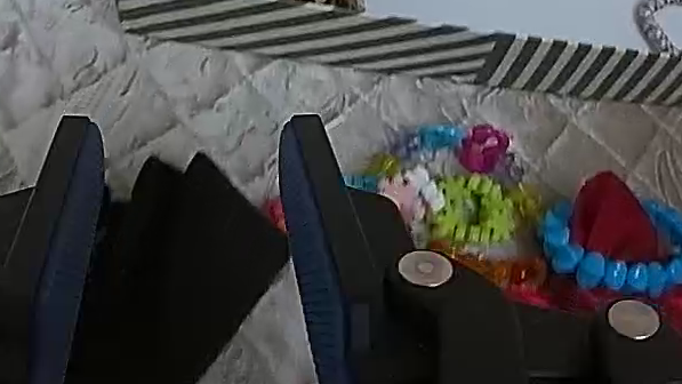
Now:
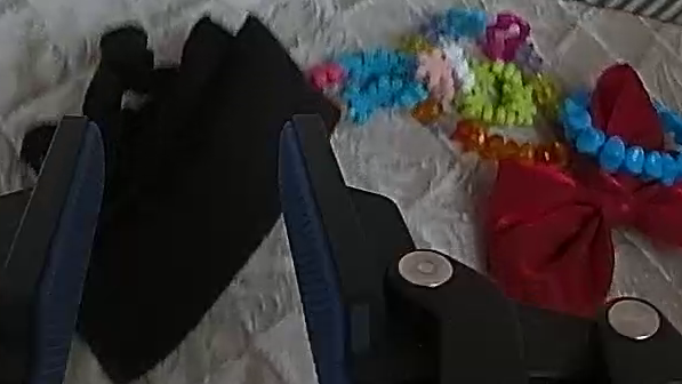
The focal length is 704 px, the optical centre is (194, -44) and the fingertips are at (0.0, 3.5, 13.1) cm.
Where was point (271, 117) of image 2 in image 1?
[222, 243]
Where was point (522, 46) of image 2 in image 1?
[502, 157]
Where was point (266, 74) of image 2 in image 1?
[215, 208]
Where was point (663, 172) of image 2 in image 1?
[649, 283]
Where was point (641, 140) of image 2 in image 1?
[625, 251]
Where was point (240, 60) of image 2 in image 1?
[187, 196]
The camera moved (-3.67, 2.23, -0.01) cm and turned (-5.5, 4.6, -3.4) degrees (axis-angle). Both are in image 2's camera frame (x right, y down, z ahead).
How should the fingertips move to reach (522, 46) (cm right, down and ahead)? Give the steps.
Match in image 1: (502, 157)
Lens distortion: large, but it mostly cancels out here
Corrected for the turn = (502, 157) rotated by (5.5, -4.6, 3.4) degrees = (421, 96)
Disparity in x = 421 - 522 = -101 px
Pixels from centre = 421 - 194 = 227 px
Depth = (focal length · move right - pixels from centre · move ahead) / disparity = (704 · (-3.67) - 227 · (-0.01)) / (-101) = (-2583.68 - (-2.27)) / (-101) = -2581.41 / (-101) = 25.6 cm
Right of the camera ≈ 13.1 cm
Down from the camera ≈ 3.6 cm
Offset = (right, down, depth) - fingertips = (13.1, 3.6, 25.6) - (0.0, 3.5, 13.1) = (13.1, 0.1, 12.5) cm
Between the fingers? no
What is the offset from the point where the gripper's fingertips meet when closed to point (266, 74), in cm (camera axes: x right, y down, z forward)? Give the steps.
Match in image 1: (215, 208)
Lens distortion: small
Corrected for the turn = (215, 208) rotated by (5.5, -4.6, 3.4) degrees = (146, 134)
Disparity in x = 146 - 266 = -120 px
Pixels from centre = 146 - 194 = -48 px
Depth = (focal length · move right - pixels from centre · move ahead) / disparity = (704 · (-3.67) - (-48) · (-0.01)) / (-120) = (-2583.68 - 0.48) / (-120) = -2584.16 / (-120) = 21.5 cm
Right of the camera = (x - centre x) · depth / focal length = (266 - 194) · 21.5 / 704 = 2.2 cm
Down from the camera = (y - centre y) · depth / focal length = (74 - (-44)) · 21.5 / 704 = 3.6 cm
Offset = (right, down, depth) - fingertips = (2.2, 3.6, 21.5) - (0.0, 3.5, 13.1) = (2.2, 0.1, 8.4) cm
Between the fingers? no
